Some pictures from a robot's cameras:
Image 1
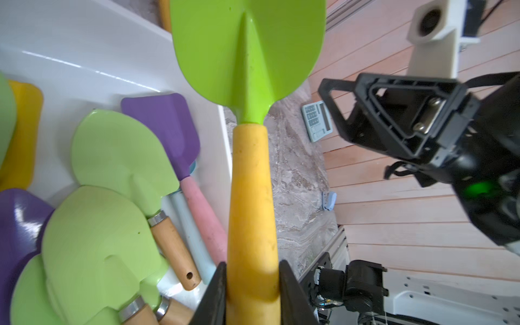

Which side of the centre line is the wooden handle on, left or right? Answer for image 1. left
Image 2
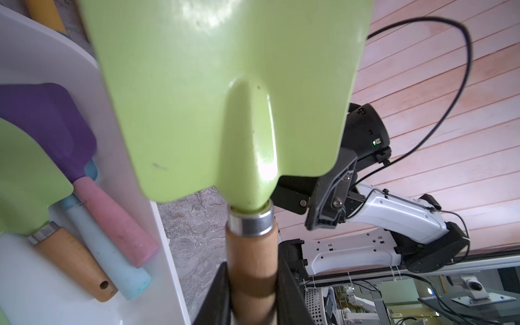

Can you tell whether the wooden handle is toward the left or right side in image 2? left
